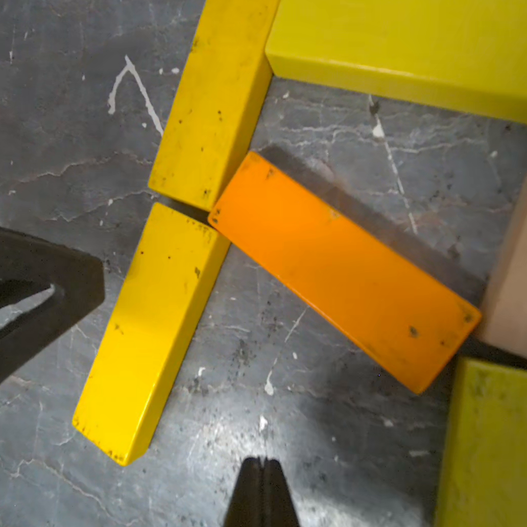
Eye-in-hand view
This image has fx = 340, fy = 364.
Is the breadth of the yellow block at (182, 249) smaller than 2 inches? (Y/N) Y.
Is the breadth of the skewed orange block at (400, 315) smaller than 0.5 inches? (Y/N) N.
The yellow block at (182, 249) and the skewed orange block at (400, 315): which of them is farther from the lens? The yellow block.
